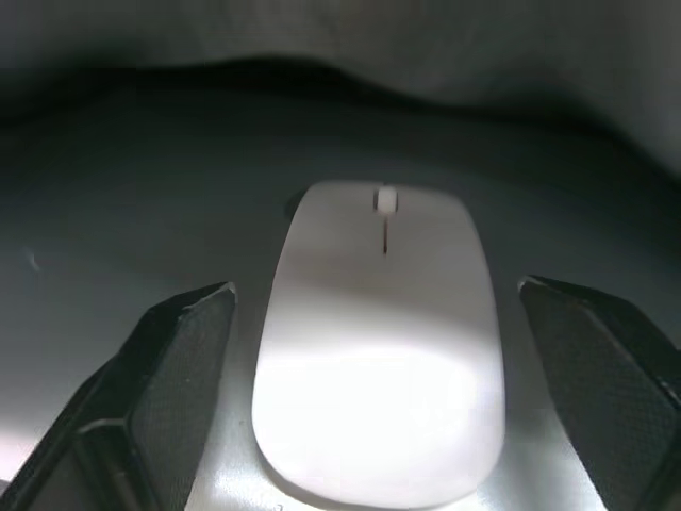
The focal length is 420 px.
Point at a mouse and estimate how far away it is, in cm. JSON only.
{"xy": [379, 410], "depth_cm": 8.3}
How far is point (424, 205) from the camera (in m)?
0.131
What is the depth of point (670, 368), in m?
0.060
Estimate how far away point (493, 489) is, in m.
0.088
